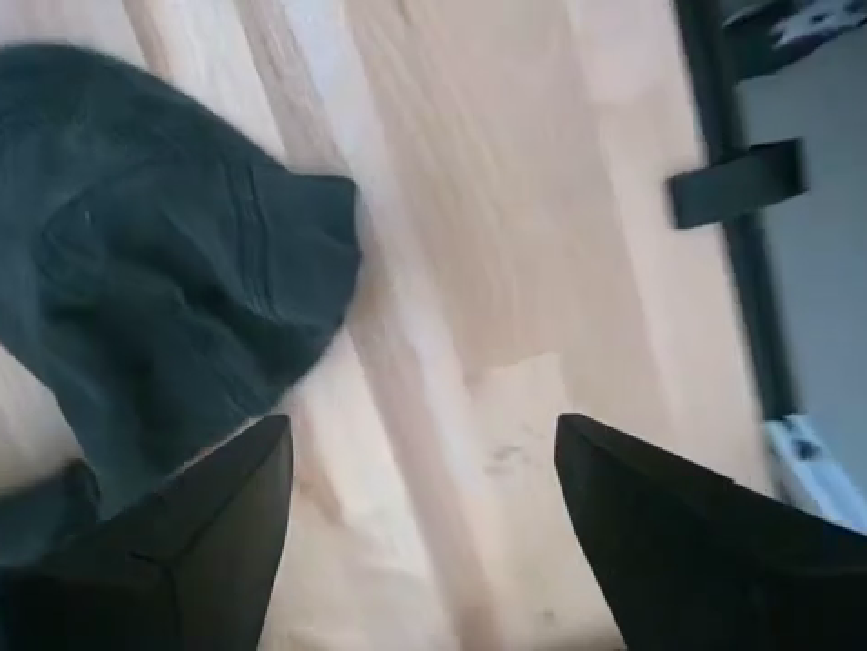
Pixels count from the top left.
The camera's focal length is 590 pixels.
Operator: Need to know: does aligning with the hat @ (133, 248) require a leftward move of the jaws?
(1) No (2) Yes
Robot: (2)
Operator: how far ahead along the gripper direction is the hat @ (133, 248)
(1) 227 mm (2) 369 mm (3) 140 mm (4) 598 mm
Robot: (3)
